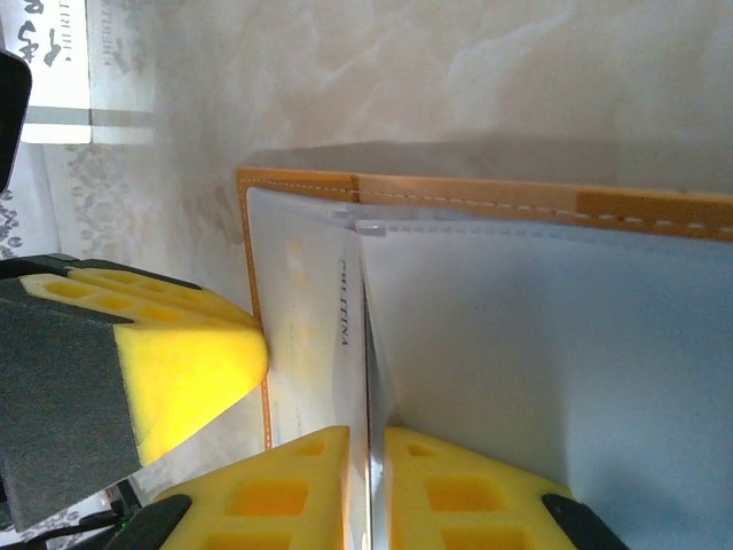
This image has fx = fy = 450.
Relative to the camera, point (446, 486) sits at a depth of 7 cm.
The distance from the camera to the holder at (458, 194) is 8 cm.
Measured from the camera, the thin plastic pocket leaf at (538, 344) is 7 cm away.
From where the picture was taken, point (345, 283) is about 9 cm away.
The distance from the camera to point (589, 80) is 6 cm.
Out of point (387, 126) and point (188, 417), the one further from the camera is point (188, 417).
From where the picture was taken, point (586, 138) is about 6 cm away.
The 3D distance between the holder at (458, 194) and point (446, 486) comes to 5 cm.
